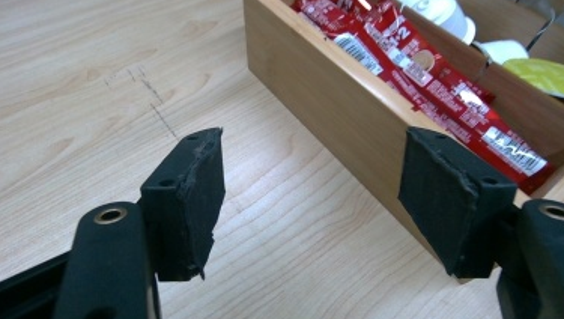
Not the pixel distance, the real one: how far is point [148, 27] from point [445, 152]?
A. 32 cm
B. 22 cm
A
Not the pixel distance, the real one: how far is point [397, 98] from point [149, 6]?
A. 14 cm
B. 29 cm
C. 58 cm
B
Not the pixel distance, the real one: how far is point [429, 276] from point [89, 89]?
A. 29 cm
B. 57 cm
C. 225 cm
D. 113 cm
A
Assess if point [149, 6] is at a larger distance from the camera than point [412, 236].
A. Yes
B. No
A
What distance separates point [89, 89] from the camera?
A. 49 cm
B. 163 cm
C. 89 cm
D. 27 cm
D
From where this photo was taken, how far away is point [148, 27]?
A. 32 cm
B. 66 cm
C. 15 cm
A
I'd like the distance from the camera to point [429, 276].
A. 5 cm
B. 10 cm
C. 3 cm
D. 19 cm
D
